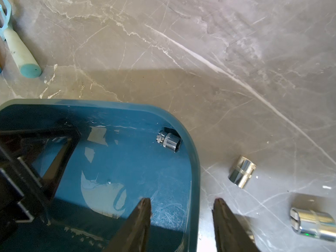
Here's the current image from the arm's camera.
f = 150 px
The along-axis distance from the fingertips to the sixth socket near (313, 224) works out to 1.1 cm.
The sixth socket near (313, 224) is positioned to the gripper's right.
For the fingers to point right at the sixth socket near (313, 224), the wrist-cam view says move down.
